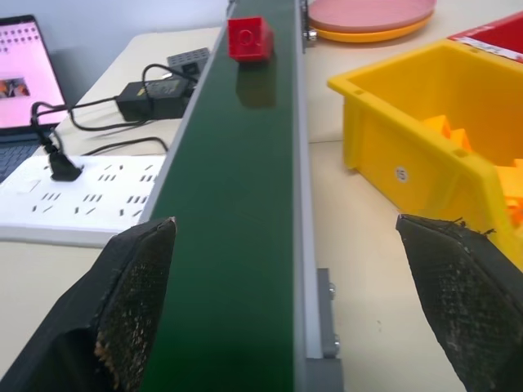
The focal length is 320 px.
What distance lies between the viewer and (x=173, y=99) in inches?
15.37

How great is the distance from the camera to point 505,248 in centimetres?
16.4

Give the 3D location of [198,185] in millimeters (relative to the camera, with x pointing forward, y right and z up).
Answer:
(194, -37, 7)

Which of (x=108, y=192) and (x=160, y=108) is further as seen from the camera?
(x=160, y=108)

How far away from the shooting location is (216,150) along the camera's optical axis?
0.718 ft

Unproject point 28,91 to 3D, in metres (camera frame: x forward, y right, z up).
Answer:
(0.743, -0.545, 0.249)

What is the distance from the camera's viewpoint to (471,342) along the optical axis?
0.069 meters

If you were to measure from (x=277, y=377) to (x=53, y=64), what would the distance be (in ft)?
2.762

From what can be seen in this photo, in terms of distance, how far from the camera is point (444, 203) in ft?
0.632

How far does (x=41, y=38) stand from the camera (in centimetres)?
67.9

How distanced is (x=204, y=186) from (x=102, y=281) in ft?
0.432

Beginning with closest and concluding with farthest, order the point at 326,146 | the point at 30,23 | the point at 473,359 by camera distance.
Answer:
the point at 473,359 < the point at 326,146 < the point at 30,23

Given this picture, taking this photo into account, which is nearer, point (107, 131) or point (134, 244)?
point (134, 244)

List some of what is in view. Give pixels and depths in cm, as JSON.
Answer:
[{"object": "block", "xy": [249, 38], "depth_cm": 28.4}]

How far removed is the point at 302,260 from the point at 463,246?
0.084m

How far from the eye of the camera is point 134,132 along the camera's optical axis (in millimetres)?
401

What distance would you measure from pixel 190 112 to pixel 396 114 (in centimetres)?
15.6

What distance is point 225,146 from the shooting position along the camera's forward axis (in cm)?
22.0
